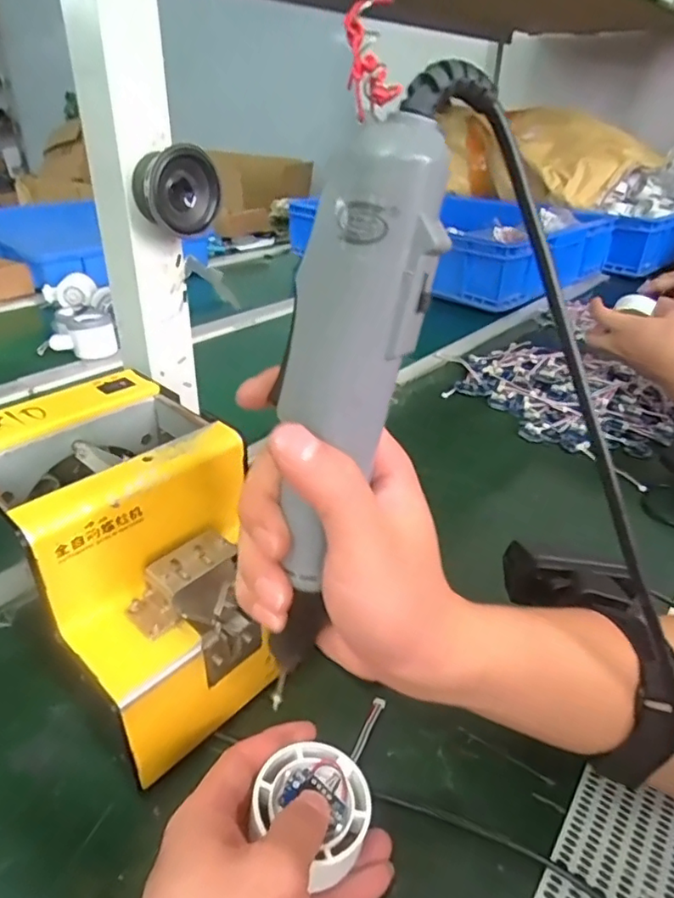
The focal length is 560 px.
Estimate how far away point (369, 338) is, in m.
0.181
